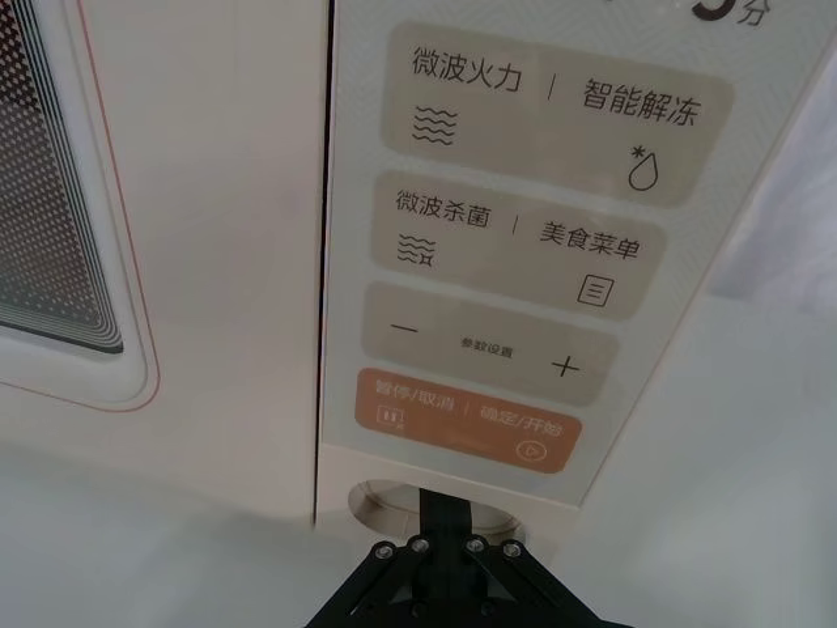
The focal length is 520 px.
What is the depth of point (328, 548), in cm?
19.5
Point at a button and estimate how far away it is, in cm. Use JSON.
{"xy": [394, 500], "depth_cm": 17.7}
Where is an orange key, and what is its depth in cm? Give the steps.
Position in the image: (467, 419)
Endpoints: (356, 395), (573, 448)
Size in the image = sqrt((573 - 356)**2 + (448 - 395)**2) = 223 px
Real size ~ 5.9 cm
Distance = focal length * real size / size in the image = 520 * 5.9 / 223 = 13.8 cm
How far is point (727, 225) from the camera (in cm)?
9.5
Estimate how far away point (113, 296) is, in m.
0.142
